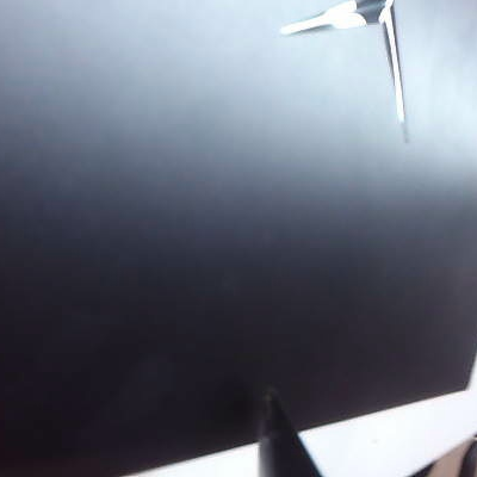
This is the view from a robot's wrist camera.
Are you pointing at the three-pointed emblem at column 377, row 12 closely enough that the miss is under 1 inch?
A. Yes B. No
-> B. No
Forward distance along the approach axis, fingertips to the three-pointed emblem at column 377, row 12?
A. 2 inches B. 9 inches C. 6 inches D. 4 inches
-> A. 2 inches
